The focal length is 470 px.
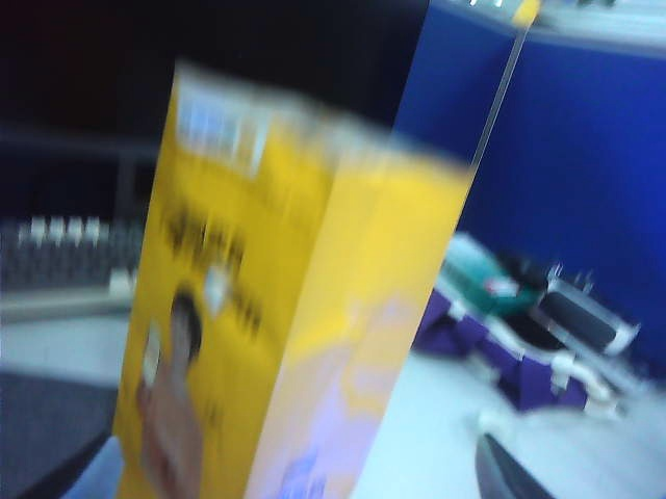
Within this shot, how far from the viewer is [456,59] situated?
857 mm

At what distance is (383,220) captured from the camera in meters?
0.195

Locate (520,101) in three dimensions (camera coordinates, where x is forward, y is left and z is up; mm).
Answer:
(916, -345, 289)

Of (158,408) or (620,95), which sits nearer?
(158,408)

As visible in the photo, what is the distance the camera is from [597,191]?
2.675ft

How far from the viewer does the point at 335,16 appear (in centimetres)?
55.2

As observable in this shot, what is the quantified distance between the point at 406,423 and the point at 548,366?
201 mm

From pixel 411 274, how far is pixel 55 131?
40.3cm

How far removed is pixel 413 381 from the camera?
0.555m

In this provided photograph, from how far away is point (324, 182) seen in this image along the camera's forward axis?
0.549ft

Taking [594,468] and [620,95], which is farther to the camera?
[620,95]

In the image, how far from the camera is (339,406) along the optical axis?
0.237 metres

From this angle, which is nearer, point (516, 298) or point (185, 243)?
point (185, 243)

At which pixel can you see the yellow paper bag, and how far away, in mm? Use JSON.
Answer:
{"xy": [303, 313], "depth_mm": 185}

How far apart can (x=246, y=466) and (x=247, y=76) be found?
0.438m

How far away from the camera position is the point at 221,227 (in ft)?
0.702

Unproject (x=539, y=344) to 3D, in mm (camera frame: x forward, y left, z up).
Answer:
(627, -261, -124)

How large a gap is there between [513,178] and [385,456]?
67.6cm
